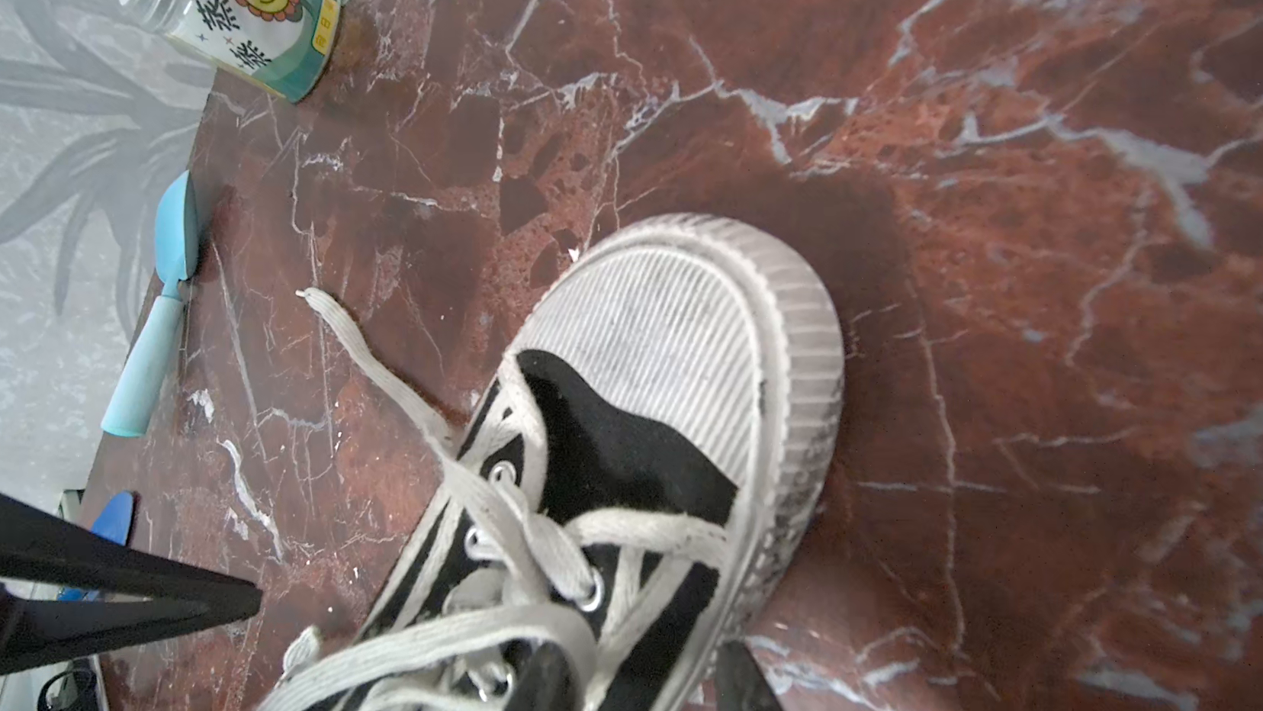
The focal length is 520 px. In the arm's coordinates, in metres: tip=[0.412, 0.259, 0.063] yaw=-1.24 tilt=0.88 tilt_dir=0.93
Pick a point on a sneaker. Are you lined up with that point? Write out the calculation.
Sneaker: pixel (610, 529)
Going straight down, the gripper lands at: (661, 648)
Gap right in the image ≈ -0.010 m
Gap up in the image ≈ 0.021 m
Image right, in the arm's axes = (cos(yaw), sin(yaw)) = (cos(-1.24), sin(-1.24)) = (0.325, -0.946)
Image up, in the arm's axes = (-sin(yaw), cos(yaw)) = (0.946, 0.325)
Move = gap right * image right + gap up * image up = -0.010 * (0.325, -0.946) + 0.021 * (0.946, 0.325) = (0.017, 0.016) m
Target = tip + move = (0.412, 0.259) + (0.017, 0.016) = (0.429, 0.275) m
Length of the move = sqrt(0.017^2 + 0.016^2) = 0.023 m
Lined up (within 0.02 m)? 0.023 >= 0.02, so no
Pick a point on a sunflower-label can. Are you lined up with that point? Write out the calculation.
Sunflower-label can: pixel (249, 8)
Going straight down, the gripper lands at: (661, 648)
Gap right in the image ≈ -0.263 m
Gap up in the image ≈ 0.284 m
Image right, in the arm's axes = (cos(yaw), sin(yaw)) = (cos(-1.24), sin(-1.24)) = (0.325, -0.946)
Image up, in the arm's axes = (-sin(yaw), cos(yaw)) = (0.946, 0.325)
Move = gap right * image right + gap up * image up = -0.263 * (0.325, -0.946) + 0.284 * (0.946, 0.325) = (0.183, 0.341) m
Target = tip + move = (0.412, 0.259) + (0.183, 0.341) = (0.595, 0.600) m
Length of the move = sqrt(0.183^2 + 0.341^2) = 0.387 m
Lined up (within 0.02 m)? 0.387 >= 0.02, so no
